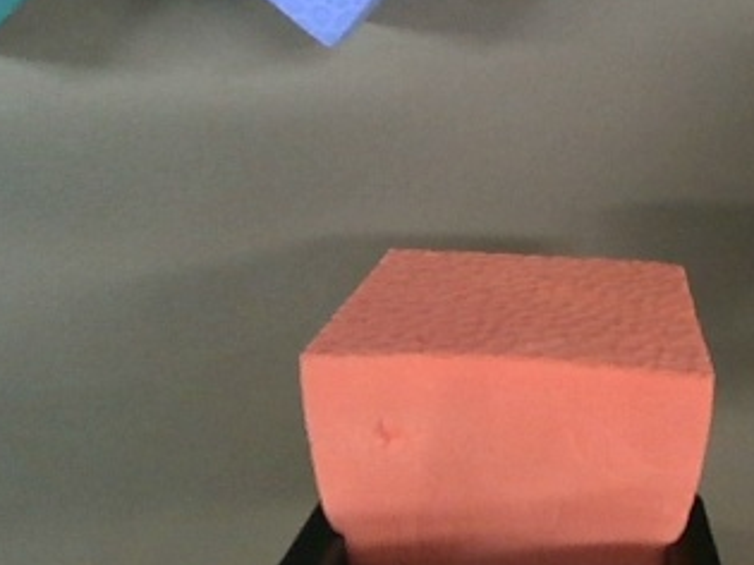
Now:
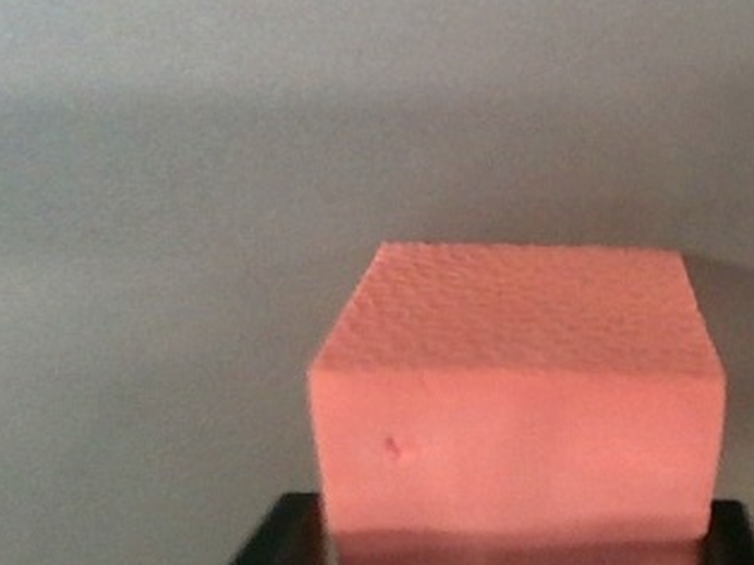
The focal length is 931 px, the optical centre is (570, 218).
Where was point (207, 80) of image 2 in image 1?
[286, 258]
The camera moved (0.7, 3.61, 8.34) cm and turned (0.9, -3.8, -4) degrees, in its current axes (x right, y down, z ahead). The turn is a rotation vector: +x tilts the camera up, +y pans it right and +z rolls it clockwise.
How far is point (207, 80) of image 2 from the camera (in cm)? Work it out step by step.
In image 1: (286, 258)
Lens distortion: small
Corrected for the turn = (286, 258) rotated by (-0.9, 3.8, 4) degrees = (349, 254)
Shift in y = 254 - 80 = 174 px
Pixels from centre = 254 - 218 = 36 px
Depth = (focal length × move down - pixels from centre × move ahead) / shift = (931 × 3.61 - 36 × 8.34) / 174 = (3360.91 - 300.24) / 174 = 3060.67 / 174 = 17.6 cm
